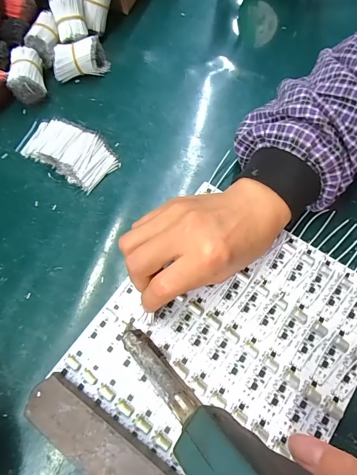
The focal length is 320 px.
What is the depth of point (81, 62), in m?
0.337
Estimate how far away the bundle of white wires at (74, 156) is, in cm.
32.2
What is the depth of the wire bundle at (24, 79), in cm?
33.8
